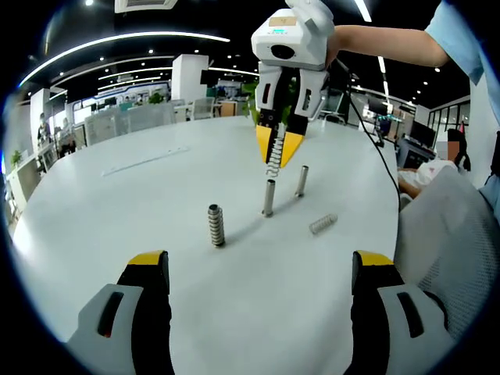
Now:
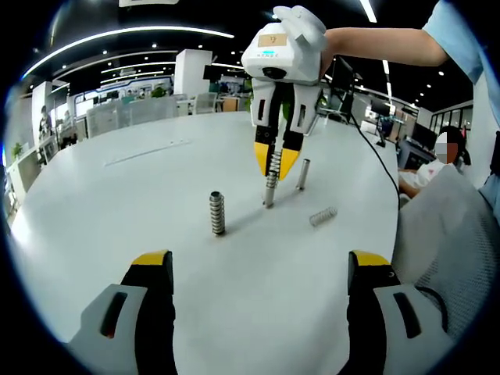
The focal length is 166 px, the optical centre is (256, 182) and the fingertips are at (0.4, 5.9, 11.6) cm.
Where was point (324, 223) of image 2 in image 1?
[324, 230]
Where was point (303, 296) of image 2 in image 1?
[304, 302]
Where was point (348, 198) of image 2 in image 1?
[348, 202]
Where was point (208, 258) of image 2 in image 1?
[208, 269]
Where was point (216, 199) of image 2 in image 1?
[214, 212]
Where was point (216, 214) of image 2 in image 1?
[214, 226]
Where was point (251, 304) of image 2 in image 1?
[251, 312]
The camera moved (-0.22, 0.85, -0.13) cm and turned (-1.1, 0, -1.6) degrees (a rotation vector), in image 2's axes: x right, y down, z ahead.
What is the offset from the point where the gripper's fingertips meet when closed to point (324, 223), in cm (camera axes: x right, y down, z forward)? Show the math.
Same point in image 1: (324, 230)
Lens distortion: small
Corrected for the turn = (324, 230) rotated by (1.1, 0, 1.6) degrees = (322, 228)
Parallax in y = 228 - 223 = 5 px, too small to triangulate
Estimated depth ≈ 22.6 cm
Right of the camera ≈ 10.1 cm
Down from the camera ≈ 6.0 cm
From the fingertips = (right, down, depth) - fingertips = (10.1, 6.0, 22.6) - (0.4, 5.9, 11.6) = (9.7, 0.1, 11.0) cm
Would the fingertips close on that exact spot? no
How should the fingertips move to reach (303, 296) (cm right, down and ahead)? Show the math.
Same point in image 1: (304, 302)
Lens distortion: too large to triangulate
Estimated depth ≈ 13.0 cm
Right of the camera ≈ 4.7 cm
Down from the camera ≈ 11.2 cm
From the fingertips = (right, down, depth) - fingertips = (4.7, 11.2, 13.0) - (0.4, 5.9, 11.6) = (4.3, 5.3, 1.4) cm
Would the fingertips close on that exact spot? no
